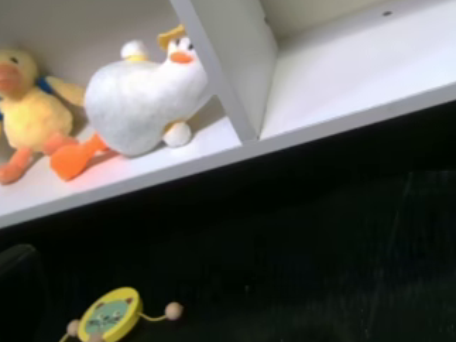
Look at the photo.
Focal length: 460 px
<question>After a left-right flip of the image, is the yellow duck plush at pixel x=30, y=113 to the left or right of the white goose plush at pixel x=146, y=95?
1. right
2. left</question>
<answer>1</answer>
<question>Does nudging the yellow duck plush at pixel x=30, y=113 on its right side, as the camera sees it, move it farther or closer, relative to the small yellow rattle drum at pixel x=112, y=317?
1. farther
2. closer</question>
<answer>1</answer>
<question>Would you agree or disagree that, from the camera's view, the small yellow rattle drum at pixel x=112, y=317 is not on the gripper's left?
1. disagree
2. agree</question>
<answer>1</answer>
